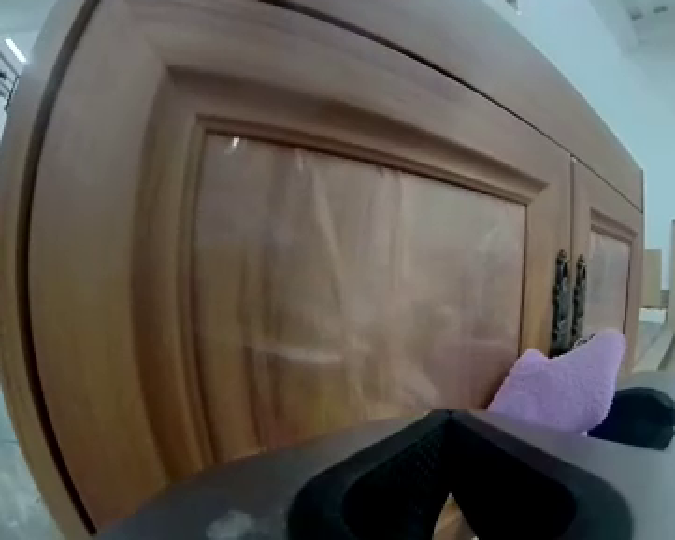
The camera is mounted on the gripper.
[request] Say the depth of point (539, 370). Give it in cm. Round it.
[reply] 11 centimeters
[request] If you measured straight from the cloth at (563, 383) to point (560, 299) with a ruler, what would you get (cm)? Round it.
[reply] 7 centimeters
[request] Is point (490, 440) nearer to the point the photo was taken from than the cloth at (563, 383)?
[reply] Yes
[request] Tell me the distance from the viewpoint to point (494, 96). Give it in cm. Round it.
[reply] 12 centimeters
[request] Say which is nearer to the lens: point (292, 79) or point (560, 299).
[reply] Point (292, 79)
[request] How much distance separates the camera from point (573, 70) (cm)? Round it.
[reply] 169 centimeters
[request] please estimate depth for point (242, 135)
Give it in cm. Round it.
[reply] 9 centimeters
